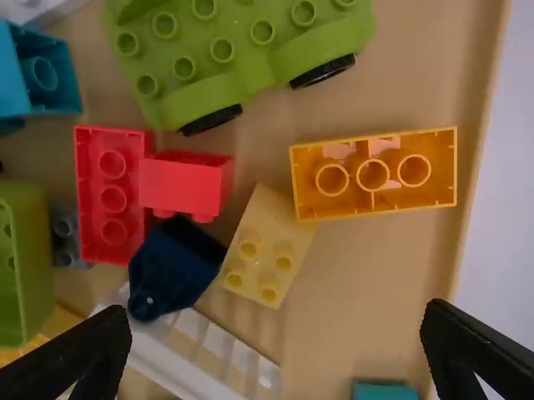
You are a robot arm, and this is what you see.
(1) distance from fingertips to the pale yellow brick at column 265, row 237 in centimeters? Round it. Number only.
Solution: 5
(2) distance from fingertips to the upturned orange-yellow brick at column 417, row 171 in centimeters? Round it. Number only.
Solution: 8
